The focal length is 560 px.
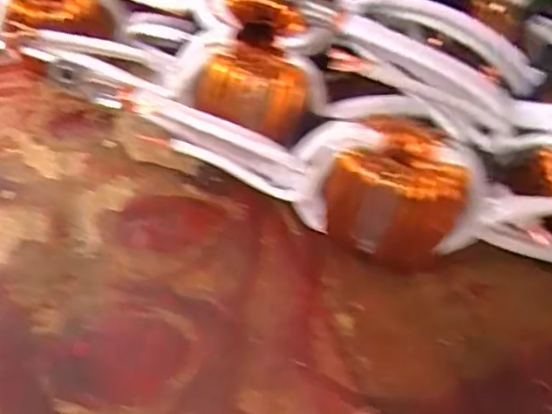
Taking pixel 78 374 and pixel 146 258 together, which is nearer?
pixel 78 374

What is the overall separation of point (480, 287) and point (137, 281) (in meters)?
0.194

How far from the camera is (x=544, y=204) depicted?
311 mm

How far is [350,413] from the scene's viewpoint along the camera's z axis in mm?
263

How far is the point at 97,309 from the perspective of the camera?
0.919 ft

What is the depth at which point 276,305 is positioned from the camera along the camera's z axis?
30.1 centimetres

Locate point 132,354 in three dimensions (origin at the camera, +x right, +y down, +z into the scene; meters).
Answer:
(-0.071, 0.073, 0.267)

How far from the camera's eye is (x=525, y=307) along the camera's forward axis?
1.065 ft

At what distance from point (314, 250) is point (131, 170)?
13.2 centimetres

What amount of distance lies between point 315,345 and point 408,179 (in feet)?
0.316

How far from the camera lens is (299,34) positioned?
363mm

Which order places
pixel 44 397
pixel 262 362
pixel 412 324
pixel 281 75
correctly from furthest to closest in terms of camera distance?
pixel 281 75, pixel 412 324, pixel 262 362, pixel 44 397

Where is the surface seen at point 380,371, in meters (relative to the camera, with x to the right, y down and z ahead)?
(0.051, 0.082, 0.283)

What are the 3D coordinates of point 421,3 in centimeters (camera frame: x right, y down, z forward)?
(8.3, -11.8, 34.1)

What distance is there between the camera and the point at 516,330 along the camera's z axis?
31.6 cm

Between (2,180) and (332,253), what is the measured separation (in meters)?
0.211

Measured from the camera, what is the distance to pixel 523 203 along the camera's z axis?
0.314m

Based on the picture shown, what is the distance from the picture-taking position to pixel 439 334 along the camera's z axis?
0.307 meters

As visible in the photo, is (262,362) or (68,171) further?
(68,171)

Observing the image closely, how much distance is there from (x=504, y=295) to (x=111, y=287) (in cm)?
21.9

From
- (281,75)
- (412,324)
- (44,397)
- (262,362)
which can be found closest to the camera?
(44,397)

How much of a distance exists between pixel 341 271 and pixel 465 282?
0.072m

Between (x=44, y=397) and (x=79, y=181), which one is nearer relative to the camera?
(x=44, y=397)
